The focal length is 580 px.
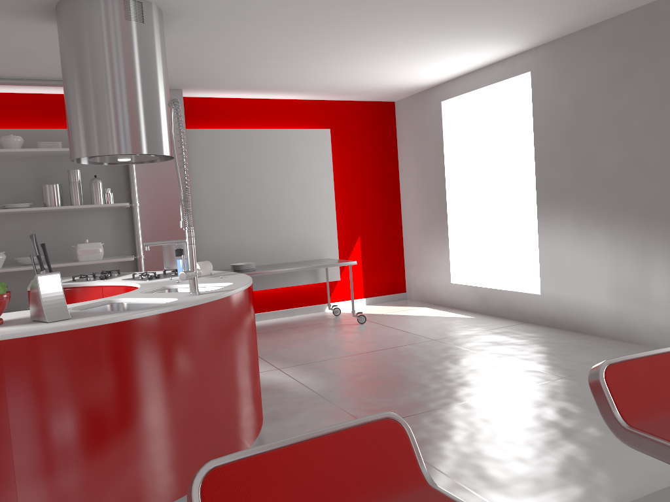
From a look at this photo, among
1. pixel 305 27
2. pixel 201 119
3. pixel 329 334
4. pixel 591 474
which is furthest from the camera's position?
pixel 201 119

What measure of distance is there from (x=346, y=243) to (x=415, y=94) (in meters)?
2.02

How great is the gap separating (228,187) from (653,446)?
5.62 m

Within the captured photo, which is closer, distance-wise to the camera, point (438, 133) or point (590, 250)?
point (590, 250)

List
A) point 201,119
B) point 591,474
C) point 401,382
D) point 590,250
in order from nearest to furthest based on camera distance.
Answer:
1. point 591,474
2. point 401,382
3. point 590,250
4. point 201,119

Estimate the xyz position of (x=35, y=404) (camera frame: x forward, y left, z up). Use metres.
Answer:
(2.01, 1.04, -0.53)

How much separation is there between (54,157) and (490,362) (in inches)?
172

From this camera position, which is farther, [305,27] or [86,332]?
[305,27]

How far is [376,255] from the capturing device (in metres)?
7.50

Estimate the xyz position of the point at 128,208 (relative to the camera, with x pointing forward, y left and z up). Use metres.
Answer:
(5.91, 2.10, 0.43)

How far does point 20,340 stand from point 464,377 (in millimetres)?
2935

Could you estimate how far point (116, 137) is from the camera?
349cm

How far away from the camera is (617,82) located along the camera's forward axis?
4583mm

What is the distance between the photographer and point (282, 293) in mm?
6970

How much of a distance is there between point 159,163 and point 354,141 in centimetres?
251

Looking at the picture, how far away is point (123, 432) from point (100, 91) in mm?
2158

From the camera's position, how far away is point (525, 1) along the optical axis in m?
4.08

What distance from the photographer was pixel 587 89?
4848 mm

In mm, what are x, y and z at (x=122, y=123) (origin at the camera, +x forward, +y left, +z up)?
(3492, 1282, 770)

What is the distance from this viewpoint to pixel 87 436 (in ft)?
6.90

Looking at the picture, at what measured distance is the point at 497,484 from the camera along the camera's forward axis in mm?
2501

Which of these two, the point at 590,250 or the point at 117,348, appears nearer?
the point at 117,348

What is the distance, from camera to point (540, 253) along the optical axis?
18.0 ft
